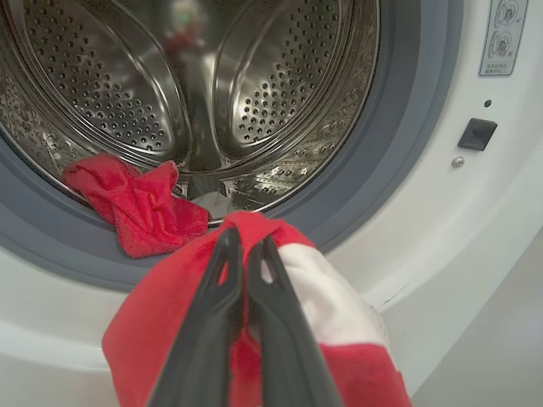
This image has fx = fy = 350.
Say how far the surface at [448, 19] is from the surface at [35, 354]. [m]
0.386 m.
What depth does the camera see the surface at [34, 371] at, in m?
0.282 m.
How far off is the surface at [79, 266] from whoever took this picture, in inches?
10.2 in.
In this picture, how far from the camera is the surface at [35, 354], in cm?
27.6 cm.
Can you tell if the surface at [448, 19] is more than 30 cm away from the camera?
Nope.
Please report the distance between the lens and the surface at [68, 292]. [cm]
26.8 cm.
